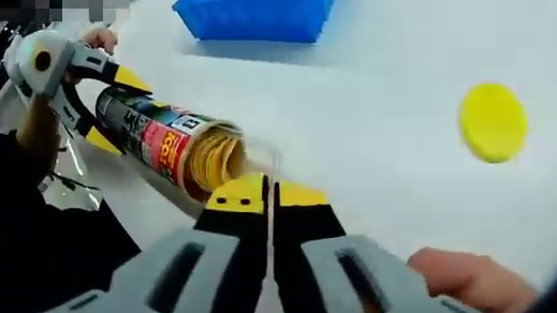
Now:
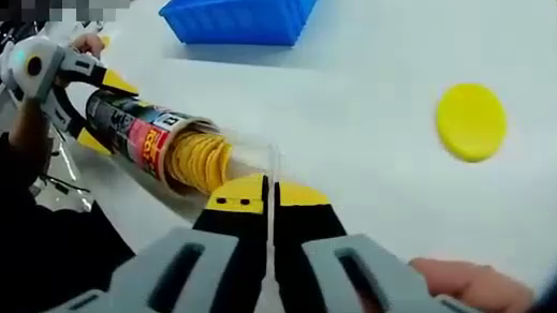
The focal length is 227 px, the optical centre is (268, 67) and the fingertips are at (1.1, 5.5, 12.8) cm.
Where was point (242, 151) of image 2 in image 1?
[259, 151]
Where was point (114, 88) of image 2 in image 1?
[126, 85]
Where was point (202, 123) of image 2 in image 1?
[224, 127]
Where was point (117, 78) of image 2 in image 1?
[130, 75]
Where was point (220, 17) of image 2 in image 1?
[238, 12]
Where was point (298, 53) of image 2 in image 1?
[319, 50]
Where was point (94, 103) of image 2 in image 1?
[106, 101]
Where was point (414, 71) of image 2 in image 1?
[437, 70]
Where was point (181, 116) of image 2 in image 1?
[202, 118]
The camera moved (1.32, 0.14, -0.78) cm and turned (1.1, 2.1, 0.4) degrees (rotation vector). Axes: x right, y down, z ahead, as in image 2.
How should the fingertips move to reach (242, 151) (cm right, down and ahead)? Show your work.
Match in image 1: (259, 151)
Lens distortion: too large to triangulate
Estimated depth ≈ 14.7 cm
Right of the camera ≈ -1.8 cm
Down from the camera ≈ 5.8 cm
From the fingertips = (right, down, depth) - fingertips = (-1.8, 5.8, 14.7) - (1.1, 5.5, 12.8) = (-2.9, 0.3, 1.9) cm
Between the fingers? no
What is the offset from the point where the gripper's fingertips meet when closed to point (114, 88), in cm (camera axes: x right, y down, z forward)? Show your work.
Match in image 1: (126, 85)
Lens distortion: too large to triangulate
Estimated depth ≈ 21.3 cm
Right of the camera ≈ -17.5 cm
Down from the camera ≈ 2.4 cm
From the fingertips = (right, down, depth) - fingertips = (-17.5, 2.4, 21.3) - (1.1, 5.5, 12.8) = (-18.6, -3.1, 8.5) cm
Between the fingers? no
